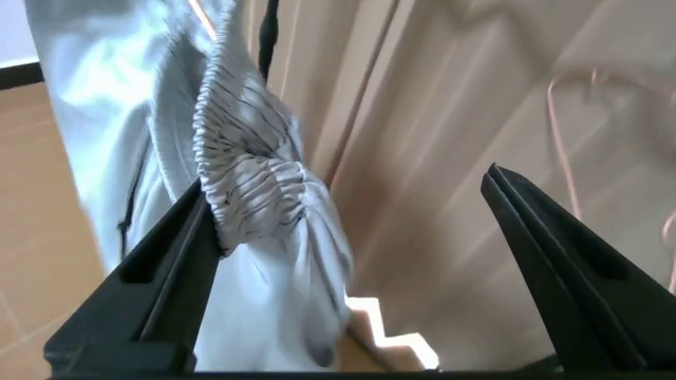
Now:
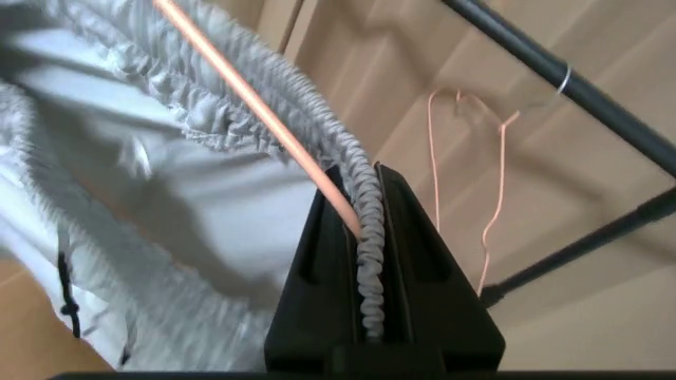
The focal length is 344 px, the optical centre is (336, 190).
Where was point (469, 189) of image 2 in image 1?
[608, 192]
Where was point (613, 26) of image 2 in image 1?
out of view
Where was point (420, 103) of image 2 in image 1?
[537, 94]
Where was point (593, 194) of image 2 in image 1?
out of view
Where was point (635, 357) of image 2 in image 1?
out of view
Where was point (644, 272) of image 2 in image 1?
out of view
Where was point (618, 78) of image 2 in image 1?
out of view
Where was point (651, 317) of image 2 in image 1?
out of view
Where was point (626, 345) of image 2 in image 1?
out of view
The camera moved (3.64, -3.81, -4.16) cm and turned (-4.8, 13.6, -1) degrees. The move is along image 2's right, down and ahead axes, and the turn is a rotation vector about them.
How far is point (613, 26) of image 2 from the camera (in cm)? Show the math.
In image 1: out of view, so can't triangulate
Estimated depth: about 44.5 cm
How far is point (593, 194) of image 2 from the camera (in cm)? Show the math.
In image 1: out of view, so can't triangulate
Estimated depth: about 58.6 cm
